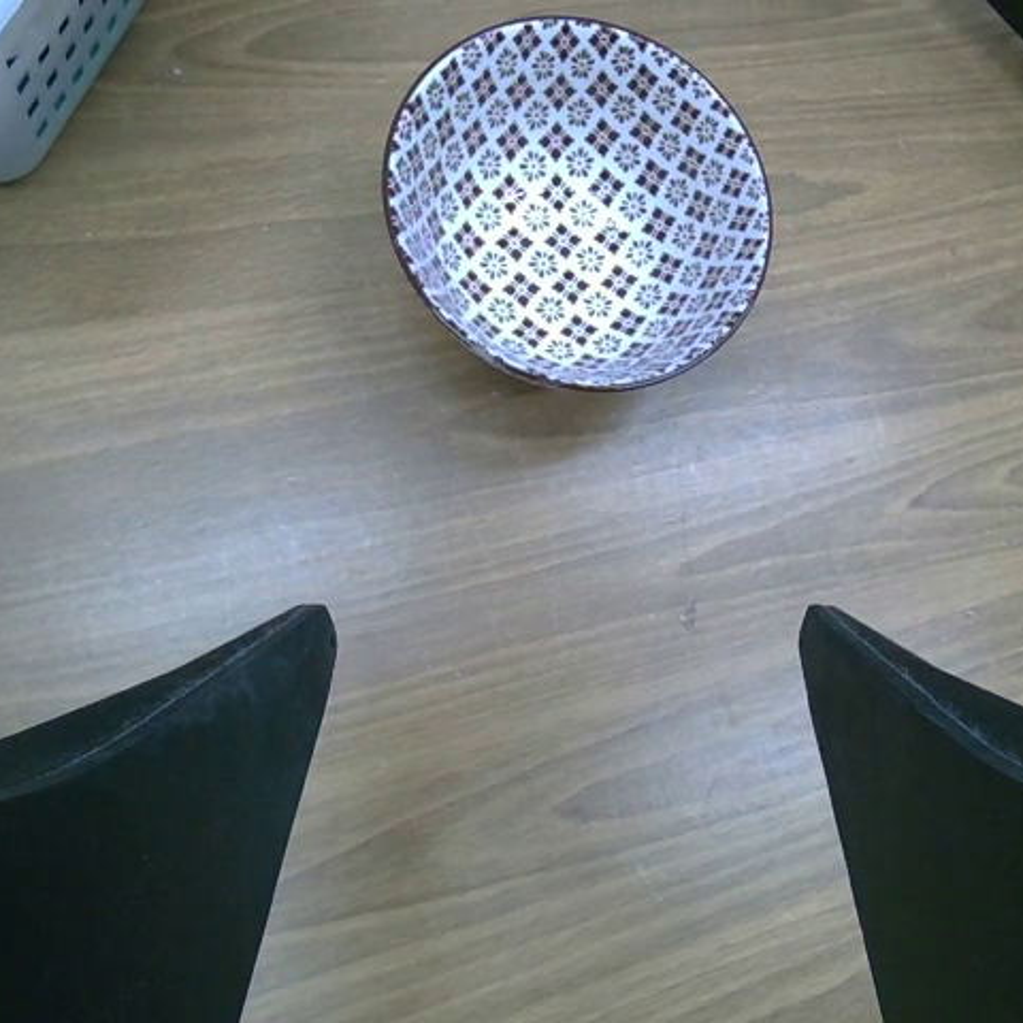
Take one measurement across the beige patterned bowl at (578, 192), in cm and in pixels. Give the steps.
Physical size ~ 11.5 cm
Opposite edges: (386, 203), (768, 203)
Apparent size = 768 - 386 = 382 px
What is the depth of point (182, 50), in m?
0.284
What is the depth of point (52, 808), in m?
0.075
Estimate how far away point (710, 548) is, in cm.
30.3
